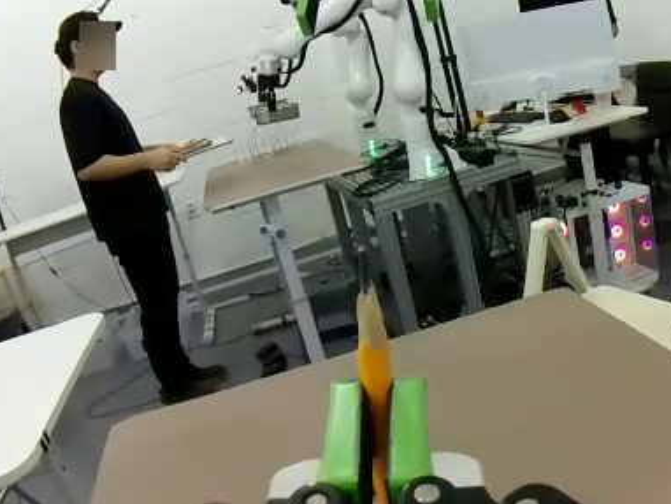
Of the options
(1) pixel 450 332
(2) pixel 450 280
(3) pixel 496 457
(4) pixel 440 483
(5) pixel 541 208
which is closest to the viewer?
(4) pixel 440 483

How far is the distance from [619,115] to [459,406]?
2.181m

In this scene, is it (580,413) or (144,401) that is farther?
(144,401)

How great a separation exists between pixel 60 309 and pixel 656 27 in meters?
4.138

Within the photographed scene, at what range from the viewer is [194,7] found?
378.9cm

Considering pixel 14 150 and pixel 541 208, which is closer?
pixel 541 208

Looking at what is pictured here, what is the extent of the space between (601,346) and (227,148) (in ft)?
11.957

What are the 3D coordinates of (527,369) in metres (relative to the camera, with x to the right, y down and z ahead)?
(0.198, 0.122, 0.633)

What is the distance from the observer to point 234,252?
4182mm

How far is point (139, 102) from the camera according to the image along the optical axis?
3.852 m

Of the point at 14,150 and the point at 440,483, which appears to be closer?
the point at 440,483

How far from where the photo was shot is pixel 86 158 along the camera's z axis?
2223mm

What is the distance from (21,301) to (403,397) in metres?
3.993

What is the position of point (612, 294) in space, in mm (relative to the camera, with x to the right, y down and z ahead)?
(561, 86, 1213)

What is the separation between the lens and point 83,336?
1.097 m

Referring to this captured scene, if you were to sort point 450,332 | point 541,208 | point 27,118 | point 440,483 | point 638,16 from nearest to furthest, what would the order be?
point 440,483 < point 450,332 < point 541,208 < point 638,16 < point 27,118

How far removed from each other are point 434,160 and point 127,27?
95.80 inches

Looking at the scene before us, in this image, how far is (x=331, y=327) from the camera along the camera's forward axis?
9.642 feet

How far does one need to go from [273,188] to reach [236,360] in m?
1.247

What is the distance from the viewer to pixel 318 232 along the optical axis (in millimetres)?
4310

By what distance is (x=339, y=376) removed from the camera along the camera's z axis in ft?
2.387

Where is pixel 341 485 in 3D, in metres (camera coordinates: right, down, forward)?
(0.001, 0.049, 0.128)

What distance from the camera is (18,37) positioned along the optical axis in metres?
3.576
